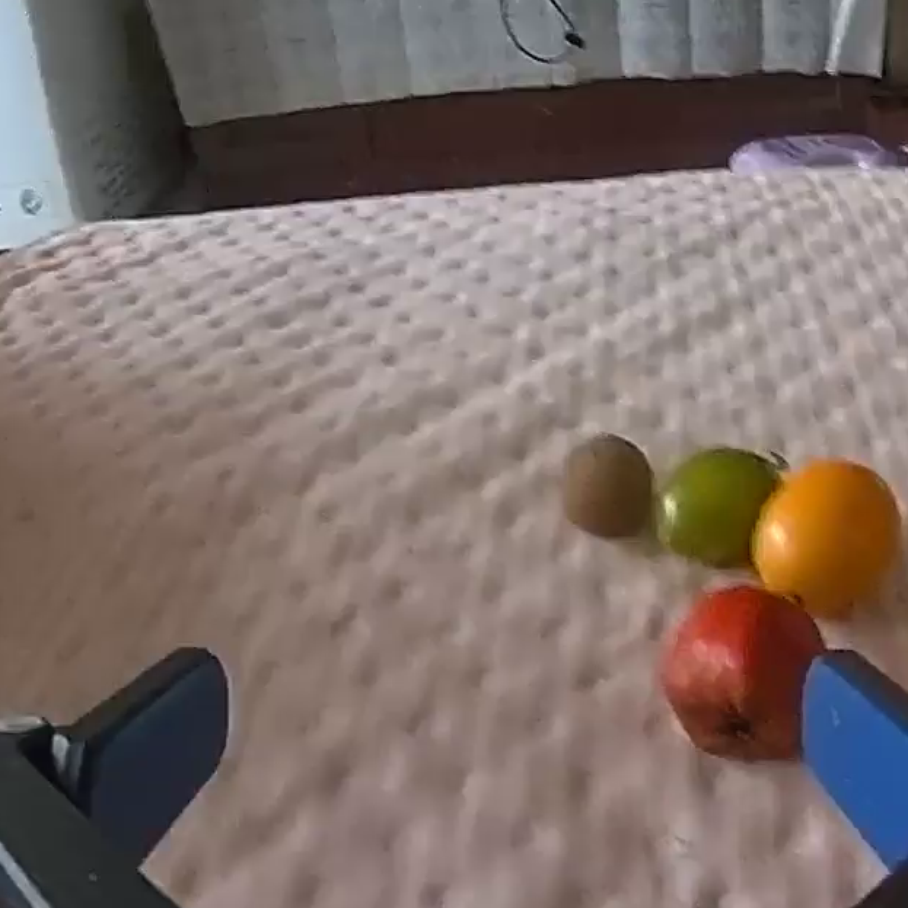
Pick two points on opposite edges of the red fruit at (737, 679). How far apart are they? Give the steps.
Physical size ≈ 3.4 cm
Edges: (720, 755), (758, 587)
Apparent size = √((758 - 720)² + (755 - 587)²) = 172 px
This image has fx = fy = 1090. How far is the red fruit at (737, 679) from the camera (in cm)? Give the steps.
Distance from the camera = focal length × physical size / apparent size = 1090 × 3.4 / 172 = 21.5 cm
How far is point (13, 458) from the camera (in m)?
0.335
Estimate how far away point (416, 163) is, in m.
1.784
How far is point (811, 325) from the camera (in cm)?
36.9
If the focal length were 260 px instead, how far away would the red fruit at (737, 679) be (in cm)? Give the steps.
Distance from the camera = focal length × physical size / apparent size = 260 × 3.4 / 172 = 5.1 cm
